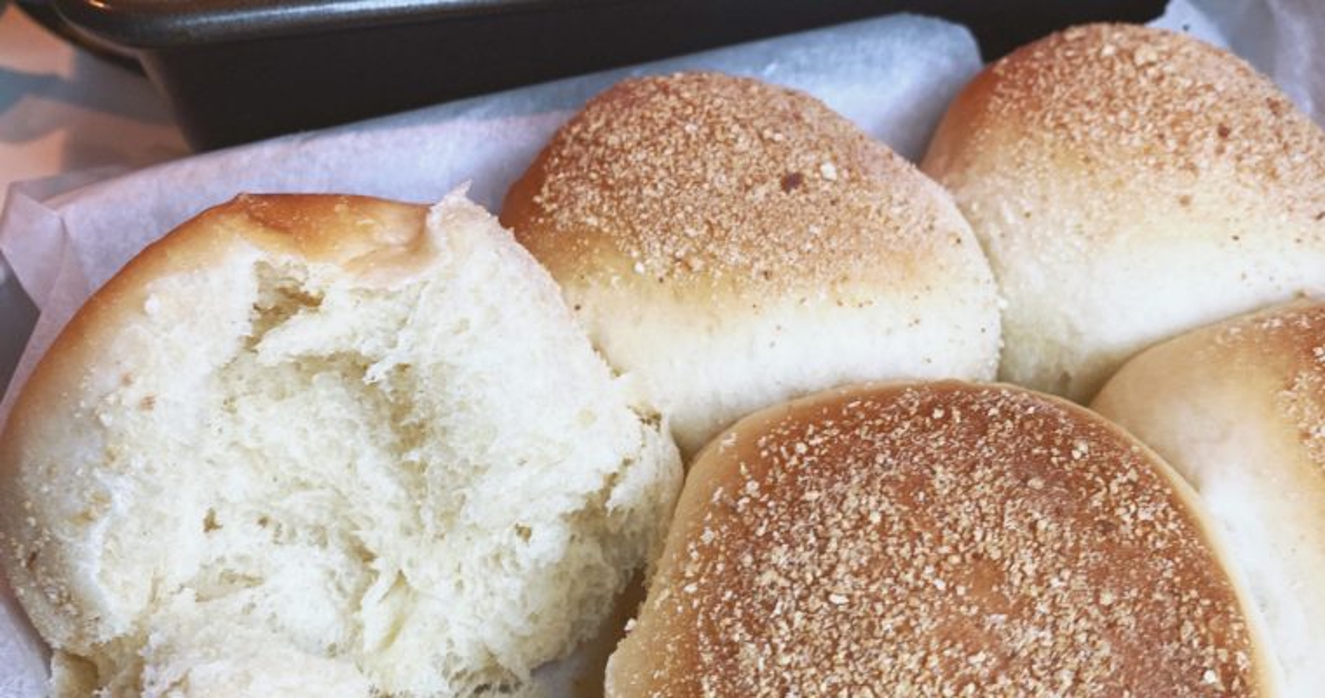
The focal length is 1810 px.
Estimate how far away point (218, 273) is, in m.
0.25
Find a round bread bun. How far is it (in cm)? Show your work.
Location: (750, 248)
Edges: (516, 182), (998, 325)
Size in the image = √((998 - 516)² + (325 - 182)²) = 503 px
Actual size ≈ 8.0 cm
Depth = focal length × actual size / size in the image = 1810 × 8.0 / 503 = 28.8 cm
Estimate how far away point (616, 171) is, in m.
0.29
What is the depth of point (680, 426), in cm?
28.6
